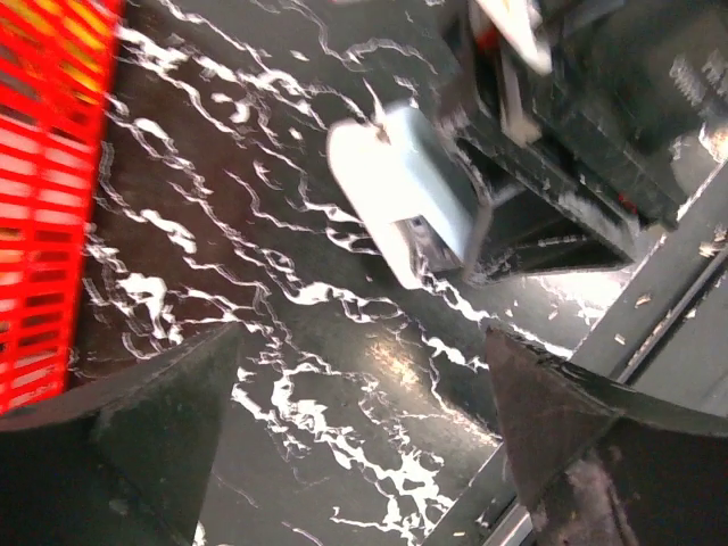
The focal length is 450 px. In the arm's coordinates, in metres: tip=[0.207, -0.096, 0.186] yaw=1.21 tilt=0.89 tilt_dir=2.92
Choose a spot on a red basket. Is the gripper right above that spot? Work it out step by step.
Red basket: pixel (57, 42)
Spot straight below the gripper: (401, 308)
Error right in the picture ≈ -0.228 m
Error up in the picture ≈ 0.177 m
Picture right, in the arm's axes = (cos(yaw), sin(yaw)) = (cos(1.21), sin(1.21)) = (0.353, 0.936)
Picture up, in the arm's axes = (-sin(yaw), cos(yaw)) = (-0.936, 0.353)
Move = error right · picture right + error up · picture up = -0.228 · (0.353, 0.936) + 0.177 · (-0.936, 0.353) = (-0.246, -0.151) m
Target = tip + move = (0.207, -0.096) + (-0.246, -0.151) = (-0.039, -0.247) m
Distance to move = √((-0.246)² + (-0.151)²) = 0.289 m
Lined up (within 0.02 m)? 0.289 ≥ 0.02, so no
